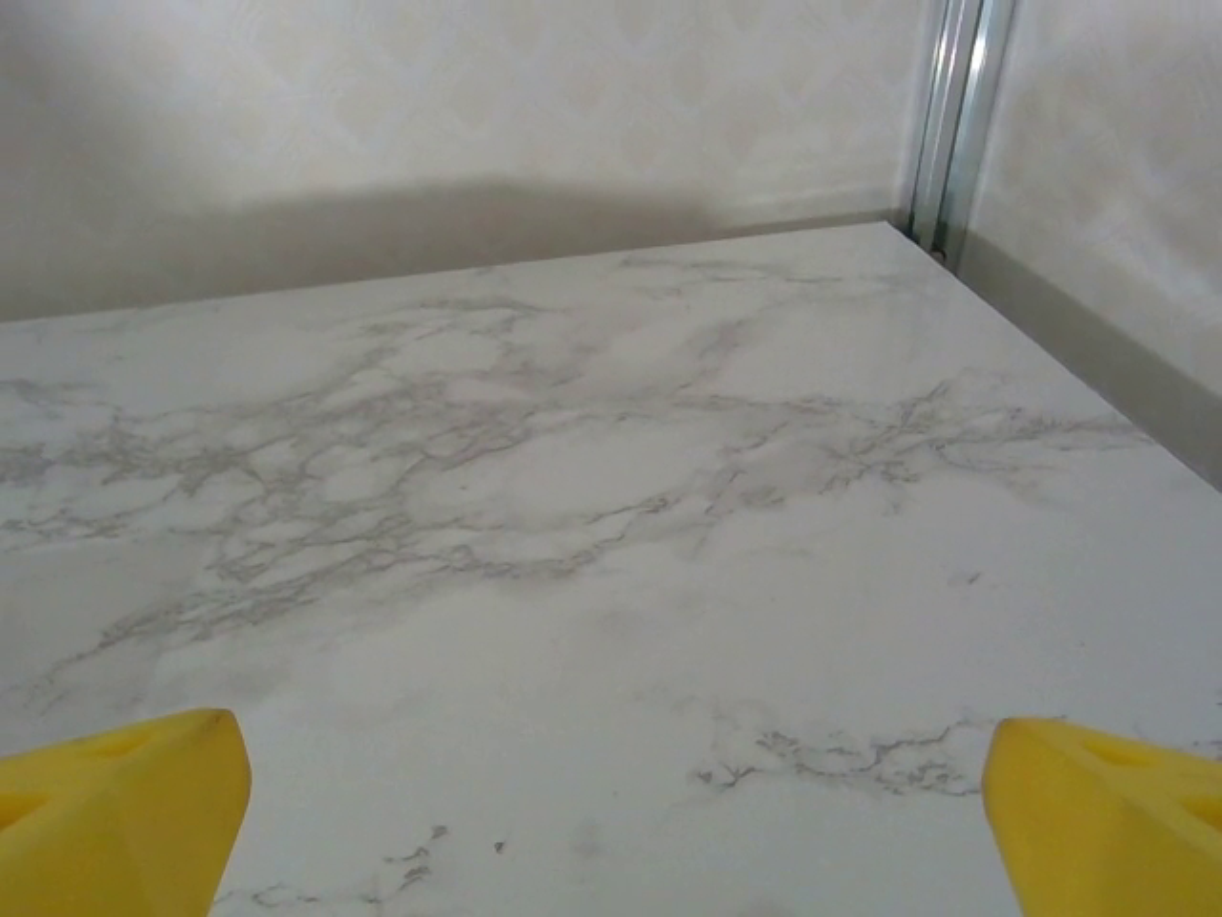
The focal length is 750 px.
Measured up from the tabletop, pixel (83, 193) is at 6.0 centimeters.
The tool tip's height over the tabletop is 9.3 centimeters.
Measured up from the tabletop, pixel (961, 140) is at 4.6 centimeters.
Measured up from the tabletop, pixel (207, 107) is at 9.7 centimeters.
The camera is 17.8 centimeters above the tabletop.
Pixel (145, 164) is 7.2 centimeters above the tabletop.
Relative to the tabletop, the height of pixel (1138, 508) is 0.0 centimeters.
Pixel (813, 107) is 6.6 centimeters above the tabletop.
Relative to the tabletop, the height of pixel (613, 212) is 1.5 centimeters.
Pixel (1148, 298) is 1.5 centimeters above the tabletop.
